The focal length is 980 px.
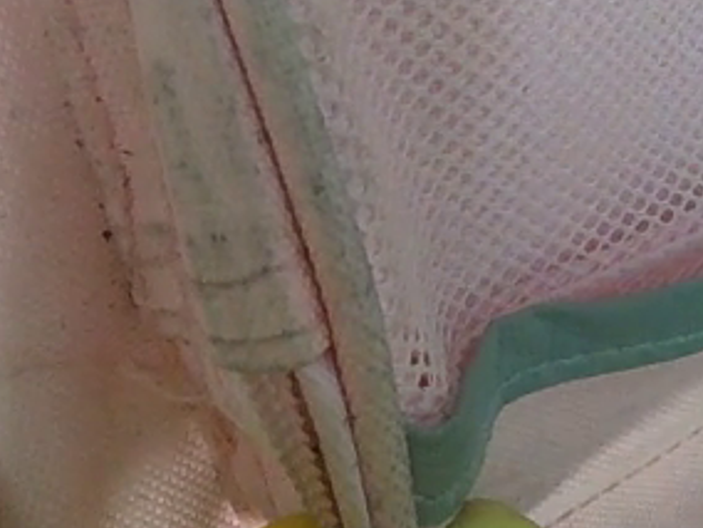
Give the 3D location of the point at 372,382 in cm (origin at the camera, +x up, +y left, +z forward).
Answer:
(-1.0, -0.2, 8.1)

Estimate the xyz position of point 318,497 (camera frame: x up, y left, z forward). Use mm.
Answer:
(-20, 3, 84)

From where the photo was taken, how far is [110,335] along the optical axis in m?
0.097

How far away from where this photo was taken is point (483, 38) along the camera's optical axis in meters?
0.097

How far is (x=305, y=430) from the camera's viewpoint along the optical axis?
8.3cm

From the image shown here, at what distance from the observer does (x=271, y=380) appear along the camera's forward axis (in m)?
0.082

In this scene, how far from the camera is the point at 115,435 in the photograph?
0.328 ft

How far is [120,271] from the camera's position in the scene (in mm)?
96

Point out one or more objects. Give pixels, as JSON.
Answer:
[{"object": "mesh pocket", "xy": [649, 6]}]

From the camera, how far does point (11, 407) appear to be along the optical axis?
3.76 inches

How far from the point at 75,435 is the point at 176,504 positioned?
0.013 m

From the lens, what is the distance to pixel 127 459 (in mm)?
101
